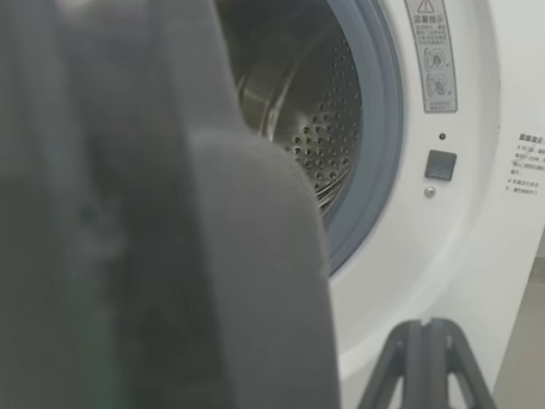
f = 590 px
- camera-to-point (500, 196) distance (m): 0.425
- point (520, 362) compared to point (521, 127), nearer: point (521, 127)
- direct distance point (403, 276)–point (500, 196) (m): 0.101
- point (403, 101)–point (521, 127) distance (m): 0.087
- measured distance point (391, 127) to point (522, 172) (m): 0.105
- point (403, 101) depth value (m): 0.413
